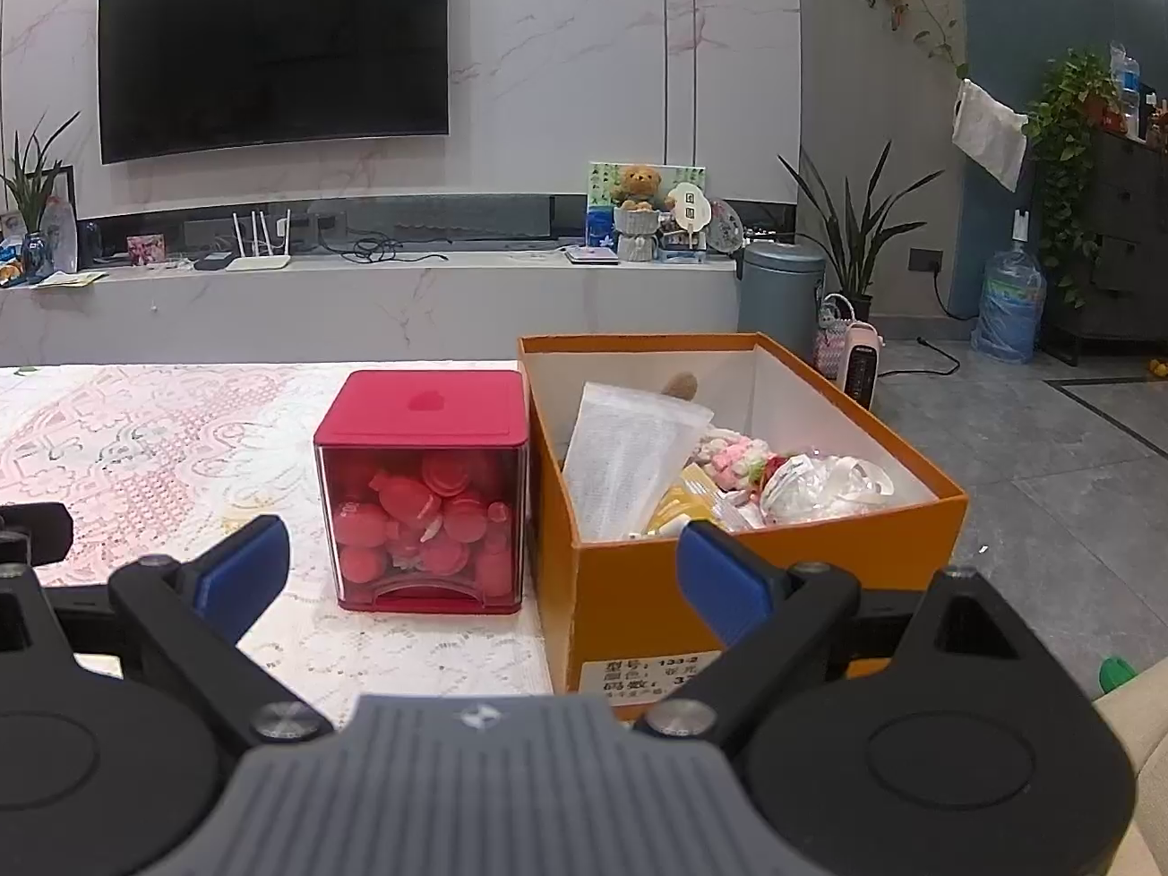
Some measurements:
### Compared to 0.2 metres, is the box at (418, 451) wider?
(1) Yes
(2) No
2

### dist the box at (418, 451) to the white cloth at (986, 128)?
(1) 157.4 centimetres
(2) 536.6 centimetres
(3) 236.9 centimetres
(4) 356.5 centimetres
3

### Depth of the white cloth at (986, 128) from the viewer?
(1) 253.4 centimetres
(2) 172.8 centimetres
2

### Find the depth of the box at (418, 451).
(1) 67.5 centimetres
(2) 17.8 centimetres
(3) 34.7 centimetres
3

